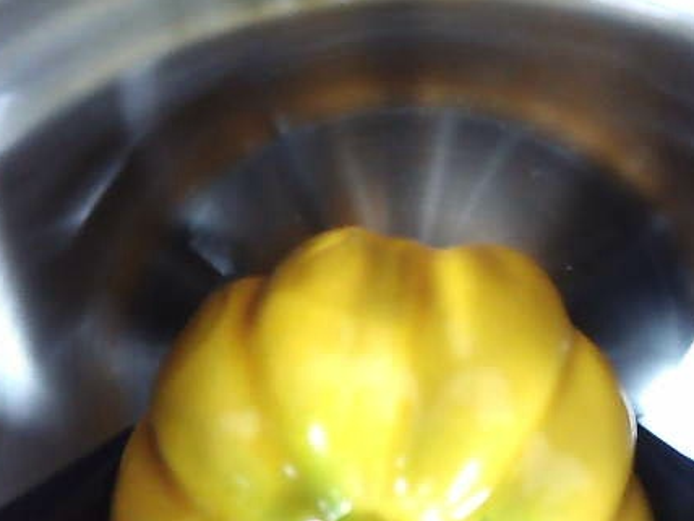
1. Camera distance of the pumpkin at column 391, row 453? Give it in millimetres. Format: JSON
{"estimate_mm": 79}
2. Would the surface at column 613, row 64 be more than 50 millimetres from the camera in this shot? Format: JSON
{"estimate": true}
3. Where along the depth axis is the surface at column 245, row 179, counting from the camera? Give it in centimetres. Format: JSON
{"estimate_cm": 13.5}
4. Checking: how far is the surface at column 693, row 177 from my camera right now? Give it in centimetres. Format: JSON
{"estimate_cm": 12.1}
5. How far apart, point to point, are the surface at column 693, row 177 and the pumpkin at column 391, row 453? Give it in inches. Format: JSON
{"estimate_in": 3.0}
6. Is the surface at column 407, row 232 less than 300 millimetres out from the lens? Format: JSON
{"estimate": true}
